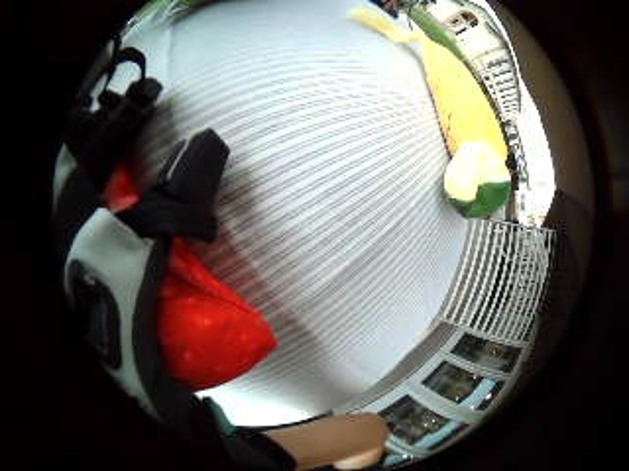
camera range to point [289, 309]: 3 inches
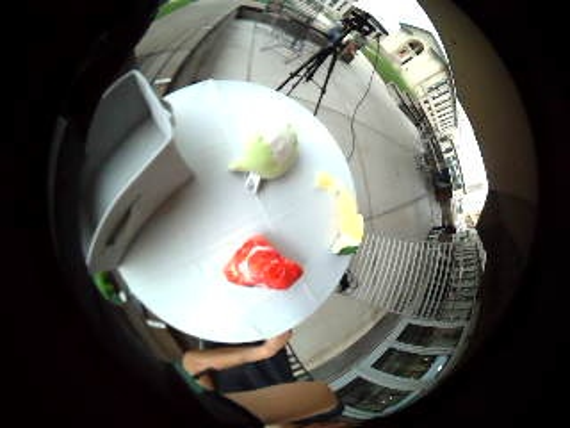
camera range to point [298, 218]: 15 inches
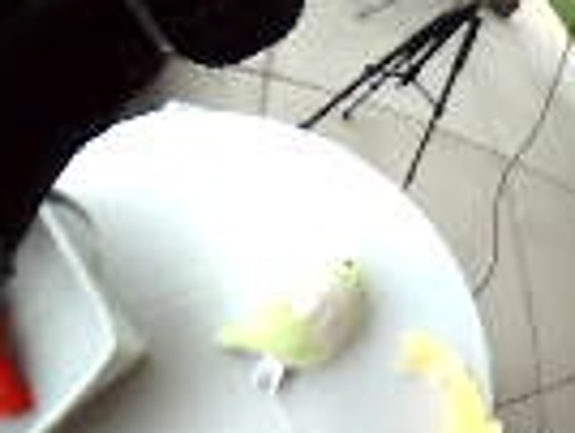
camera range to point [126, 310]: 14 inches
